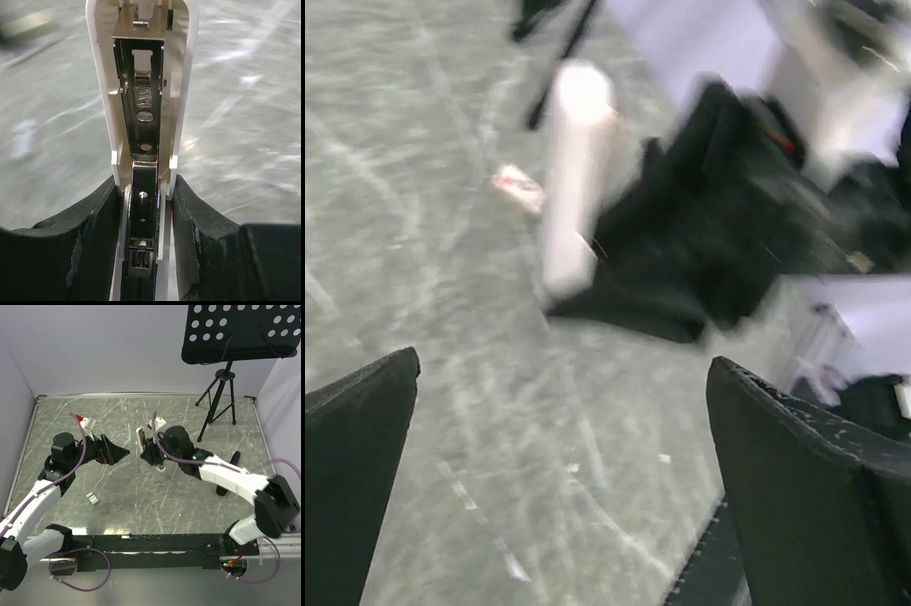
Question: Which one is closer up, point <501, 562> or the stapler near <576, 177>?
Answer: The stapler near <576, 177>

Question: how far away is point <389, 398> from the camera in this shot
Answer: 4.9 inches

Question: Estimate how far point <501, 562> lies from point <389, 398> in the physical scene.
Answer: 10.4 inches

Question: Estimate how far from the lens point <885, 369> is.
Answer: 32.0 inches

